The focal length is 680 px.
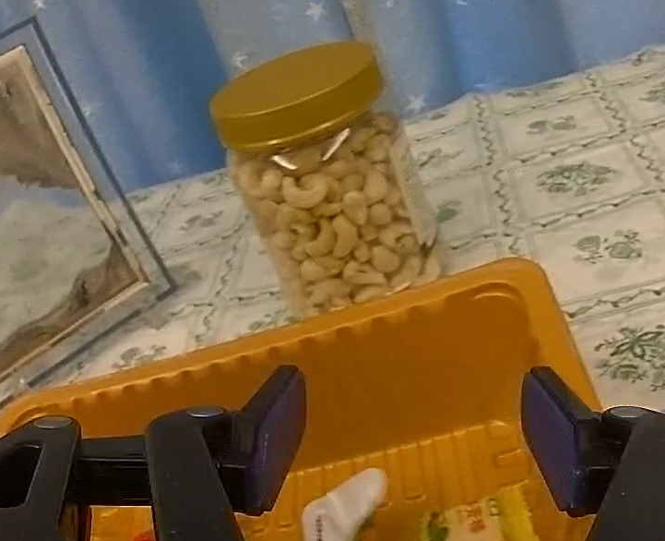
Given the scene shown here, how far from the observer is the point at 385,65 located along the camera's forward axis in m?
0.612

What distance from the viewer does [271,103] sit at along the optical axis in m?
0.333

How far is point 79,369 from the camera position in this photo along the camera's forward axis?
452mm

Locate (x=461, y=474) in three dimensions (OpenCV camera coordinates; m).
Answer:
(0.053, 0.086, 0.279)

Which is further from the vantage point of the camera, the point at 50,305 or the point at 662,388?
the point at 50,305

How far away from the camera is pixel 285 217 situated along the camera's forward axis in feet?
1.170

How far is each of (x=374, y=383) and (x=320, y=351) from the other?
27mm

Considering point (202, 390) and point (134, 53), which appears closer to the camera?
point (202, 390)

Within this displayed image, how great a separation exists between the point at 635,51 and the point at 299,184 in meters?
0.407

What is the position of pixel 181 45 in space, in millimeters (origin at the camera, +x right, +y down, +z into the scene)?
(-156, -222, 657)

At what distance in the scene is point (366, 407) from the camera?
296 millimetres

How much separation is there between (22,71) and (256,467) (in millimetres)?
417

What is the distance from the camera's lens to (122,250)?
46.4cm

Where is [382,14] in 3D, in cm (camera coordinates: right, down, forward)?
(4.2, -23.0, 59.1)

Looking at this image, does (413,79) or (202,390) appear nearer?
(202,390)

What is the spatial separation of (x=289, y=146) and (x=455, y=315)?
125mm

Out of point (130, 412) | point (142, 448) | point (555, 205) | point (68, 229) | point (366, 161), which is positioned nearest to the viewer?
point (142, 448)

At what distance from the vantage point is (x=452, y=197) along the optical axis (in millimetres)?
469

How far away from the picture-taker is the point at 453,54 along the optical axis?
0.639 m

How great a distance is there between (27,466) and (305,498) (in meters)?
0.230

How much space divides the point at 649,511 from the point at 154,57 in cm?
67.6

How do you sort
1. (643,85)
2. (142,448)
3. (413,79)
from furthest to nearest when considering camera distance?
(413,79), (643,85), (142,448)

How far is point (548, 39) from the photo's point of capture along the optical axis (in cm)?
61.0
